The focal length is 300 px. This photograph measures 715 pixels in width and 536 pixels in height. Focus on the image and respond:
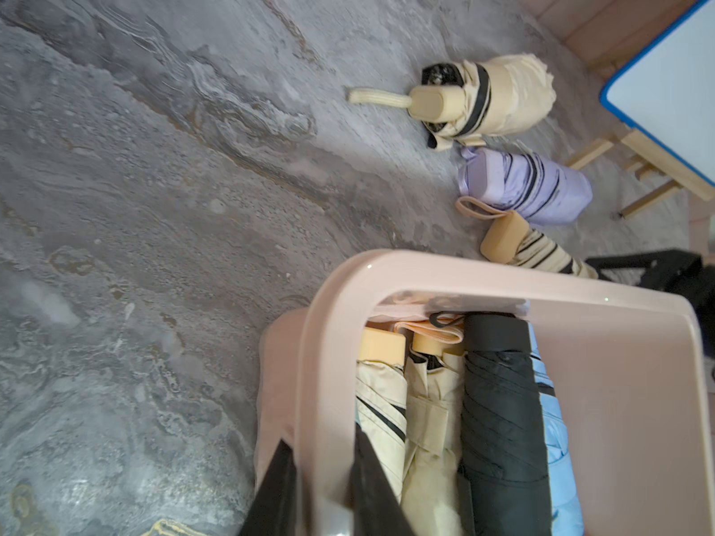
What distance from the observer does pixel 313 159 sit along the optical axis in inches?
9.88

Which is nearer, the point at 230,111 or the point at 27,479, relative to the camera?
the point at 27,479

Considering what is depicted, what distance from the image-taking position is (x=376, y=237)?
276mm

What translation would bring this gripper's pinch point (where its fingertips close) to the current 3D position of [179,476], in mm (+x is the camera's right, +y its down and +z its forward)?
(-103, 73, 84)

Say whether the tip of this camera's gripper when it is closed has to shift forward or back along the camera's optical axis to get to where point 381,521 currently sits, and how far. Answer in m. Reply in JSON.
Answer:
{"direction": "back", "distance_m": 0.035}

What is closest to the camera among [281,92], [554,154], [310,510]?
[310,510]

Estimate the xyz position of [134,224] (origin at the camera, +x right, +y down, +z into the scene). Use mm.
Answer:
(-144, -26, 179)

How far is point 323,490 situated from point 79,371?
0.179 meters

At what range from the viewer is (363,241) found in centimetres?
26.8

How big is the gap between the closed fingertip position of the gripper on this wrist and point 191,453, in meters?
0.146

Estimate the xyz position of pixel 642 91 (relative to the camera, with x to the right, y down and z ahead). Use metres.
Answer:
(0.270, -0.158, 0.326)

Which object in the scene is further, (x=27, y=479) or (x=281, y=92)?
(x=281, y=92)

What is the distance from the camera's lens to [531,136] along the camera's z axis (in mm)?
411

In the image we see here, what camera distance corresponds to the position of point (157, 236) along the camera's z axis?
186 millimetres

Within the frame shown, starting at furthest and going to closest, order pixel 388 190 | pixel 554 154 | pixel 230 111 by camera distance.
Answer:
pixel 554 154, pixel 388 190, pixel 230 111

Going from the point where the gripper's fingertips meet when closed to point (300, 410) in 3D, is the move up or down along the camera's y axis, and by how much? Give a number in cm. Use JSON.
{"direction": "up", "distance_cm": 1.8}

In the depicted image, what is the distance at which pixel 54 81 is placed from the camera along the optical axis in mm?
165

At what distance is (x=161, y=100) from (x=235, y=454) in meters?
0.235

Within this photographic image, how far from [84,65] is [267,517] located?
0.256m

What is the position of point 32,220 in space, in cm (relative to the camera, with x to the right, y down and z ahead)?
(-18.8, -2.6, 15.3)

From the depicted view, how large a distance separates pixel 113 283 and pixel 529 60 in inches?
15.85

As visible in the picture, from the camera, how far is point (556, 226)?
1.377ft

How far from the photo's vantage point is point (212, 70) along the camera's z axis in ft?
0.706

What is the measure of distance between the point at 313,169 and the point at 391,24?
17.8 cm

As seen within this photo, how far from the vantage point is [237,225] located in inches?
8.40

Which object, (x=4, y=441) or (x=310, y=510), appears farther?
(x=4, y=441)

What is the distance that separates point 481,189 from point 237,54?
250 mm
